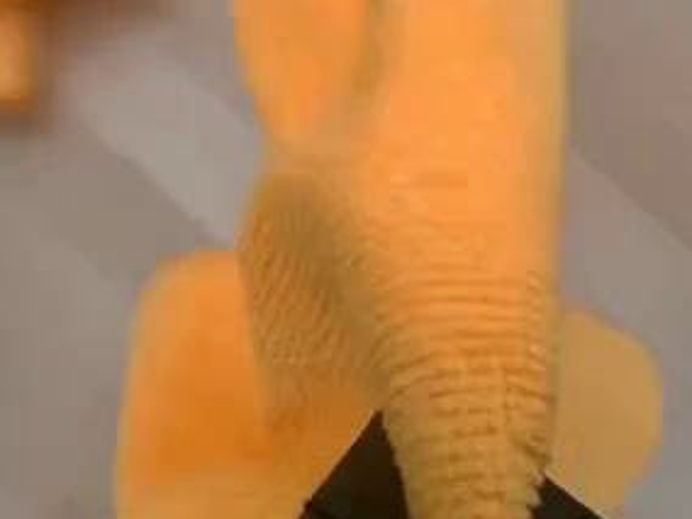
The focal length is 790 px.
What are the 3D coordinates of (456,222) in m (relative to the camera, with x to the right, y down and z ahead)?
(0.014, -0.005, 0.100)

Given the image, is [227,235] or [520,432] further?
[227,235]

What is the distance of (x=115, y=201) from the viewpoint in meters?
0.35

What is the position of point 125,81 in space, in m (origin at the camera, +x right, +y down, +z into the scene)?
(-0.099, -0.079, 0.359)

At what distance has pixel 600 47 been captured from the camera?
36.4 cm

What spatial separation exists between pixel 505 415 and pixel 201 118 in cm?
29.5

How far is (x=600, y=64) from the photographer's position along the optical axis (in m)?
0.36

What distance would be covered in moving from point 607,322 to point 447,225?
26.9 cm

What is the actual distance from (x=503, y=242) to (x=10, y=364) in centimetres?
29.8

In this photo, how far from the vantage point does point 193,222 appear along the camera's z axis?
0.35 meters

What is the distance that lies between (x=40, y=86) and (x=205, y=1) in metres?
0.08

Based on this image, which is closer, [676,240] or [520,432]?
[520,432]

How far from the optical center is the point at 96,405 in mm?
340

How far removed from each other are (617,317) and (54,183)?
256 mm

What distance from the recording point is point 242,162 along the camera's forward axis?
355 millimetres

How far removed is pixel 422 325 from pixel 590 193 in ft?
0.93

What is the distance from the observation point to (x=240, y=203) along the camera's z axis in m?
0.35

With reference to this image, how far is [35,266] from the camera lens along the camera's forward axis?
347 mm

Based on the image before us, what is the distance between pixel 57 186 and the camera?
1.156 feet

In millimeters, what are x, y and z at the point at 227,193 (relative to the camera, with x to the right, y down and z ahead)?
(-52, -29, 353)
